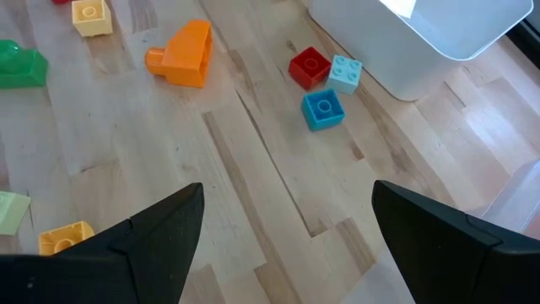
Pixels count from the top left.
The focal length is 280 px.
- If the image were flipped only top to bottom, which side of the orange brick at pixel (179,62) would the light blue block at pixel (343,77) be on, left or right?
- right
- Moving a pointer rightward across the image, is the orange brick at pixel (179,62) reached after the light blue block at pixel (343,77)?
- no
